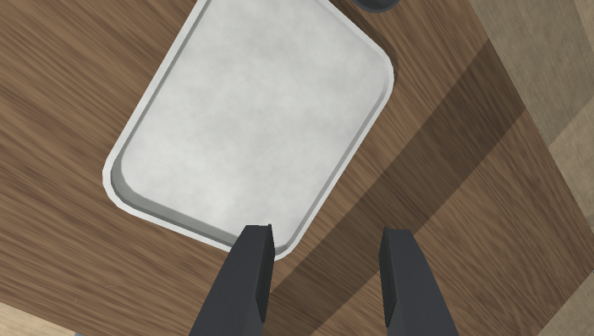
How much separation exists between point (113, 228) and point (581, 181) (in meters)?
2.027

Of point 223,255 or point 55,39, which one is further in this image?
point 223,255

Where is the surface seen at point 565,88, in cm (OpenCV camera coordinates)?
(114.2, -33.8, 143.4)

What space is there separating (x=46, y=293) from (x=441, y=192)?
1.615 ft

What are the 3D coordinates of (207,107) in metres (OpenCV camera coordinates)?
(-0.091, -0.061, 0.366)

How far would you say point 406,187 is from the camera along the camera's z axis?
0.478 metres

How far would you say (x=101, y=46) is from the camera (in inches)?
12.94

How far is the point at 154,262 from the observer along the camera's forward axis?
0.397 metres

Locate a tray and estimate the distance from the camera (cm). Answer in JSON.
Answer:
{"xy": [250, 114], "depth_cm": 38.2}

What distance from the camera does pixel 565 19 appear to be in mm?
1333

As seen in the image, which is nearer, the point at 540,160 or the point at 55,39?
the point at 55,39

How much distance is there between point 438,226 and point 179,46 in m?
0.420

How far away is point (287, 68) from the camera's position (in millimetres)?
380

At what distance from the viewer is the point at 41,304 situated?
37.2 centimetres

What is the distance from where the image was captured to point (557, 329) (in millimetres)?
1948

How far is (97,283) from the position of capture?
0.384 metres

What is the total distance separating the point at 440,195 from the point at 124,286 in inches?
16.58
